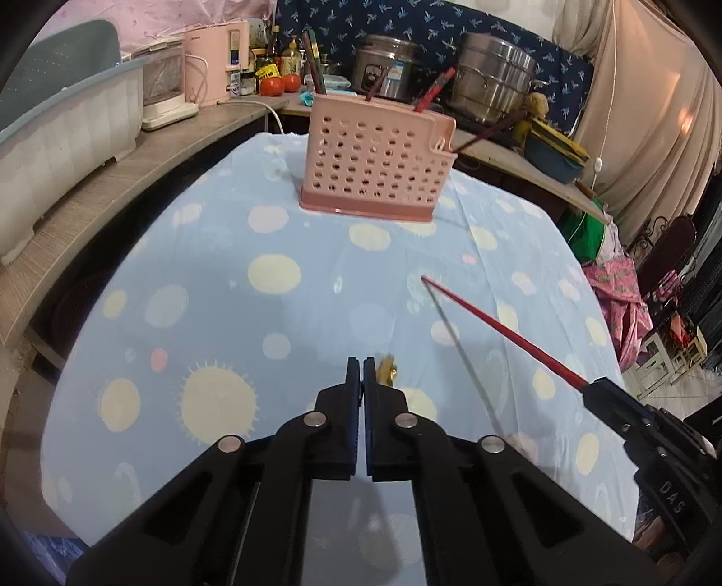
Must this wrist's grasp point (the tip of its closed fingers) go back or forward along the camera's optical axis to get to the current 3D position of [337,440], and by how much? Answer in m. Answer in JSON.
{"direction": "back", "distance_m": 0.058}

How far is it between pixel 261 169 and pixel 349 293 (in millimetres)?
265

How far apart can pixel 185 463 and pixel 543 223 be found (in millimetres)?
676

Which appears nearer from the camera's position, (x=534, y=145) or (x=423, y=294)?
(x=423, y=294)

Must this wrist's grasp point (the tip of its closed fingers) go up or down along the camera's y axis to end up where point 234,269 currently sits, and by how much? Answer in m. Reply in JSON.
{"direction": "up", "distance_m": 0.058}

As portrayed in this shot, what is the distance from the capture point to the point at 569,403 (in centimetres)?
22.3

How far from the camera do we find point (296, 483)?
0.053m

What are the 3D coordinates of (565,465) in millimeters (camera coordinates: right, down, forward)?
(202, 171, 177)

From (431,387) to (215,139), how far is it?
20.31 inches

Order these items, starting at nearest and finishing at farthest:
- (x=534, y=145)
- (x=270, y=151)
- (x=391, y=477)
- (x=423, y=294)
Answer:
(x=391, y=477) → (x=423, y=294) → (x=270, y=151) → (x=534, y=145)

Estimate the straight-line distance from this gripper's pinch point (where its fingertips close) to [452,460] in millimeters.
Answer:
75

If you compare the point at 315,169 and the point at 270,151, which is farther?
the point at 270,151

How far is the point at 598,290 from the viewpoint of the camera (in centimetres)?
75.3

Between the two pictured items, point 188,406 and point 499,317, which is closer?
point 188,406

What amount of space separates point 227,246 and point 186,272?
0.175ft

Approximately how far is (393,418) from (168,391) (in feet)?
0.611

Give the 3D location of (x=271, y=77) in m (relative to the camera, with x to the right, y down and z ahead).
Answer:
(-0.295, -0.703, 0.670)

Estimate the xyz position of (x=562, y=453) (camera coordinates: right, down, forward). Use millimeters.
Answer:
(200, 160, 186)

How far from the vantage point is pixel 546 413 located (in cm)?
21.4

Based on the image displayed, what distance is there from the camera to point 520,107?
2.214 feet

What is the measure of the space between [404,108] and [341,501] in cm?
41.6

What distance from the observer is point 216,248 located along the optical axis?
26.8cm

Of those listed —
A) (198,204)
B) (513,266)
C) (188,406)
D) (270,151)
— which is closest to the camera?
(188,406)

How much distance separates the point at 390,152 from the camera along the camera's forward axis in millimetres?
293

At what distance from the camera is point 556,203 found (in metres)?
0.742

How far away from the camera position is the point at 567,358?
263mm

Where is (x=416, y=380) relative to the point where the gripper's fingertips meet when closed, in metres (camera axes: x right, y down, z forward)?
(0.046, 0.038, 0.090)
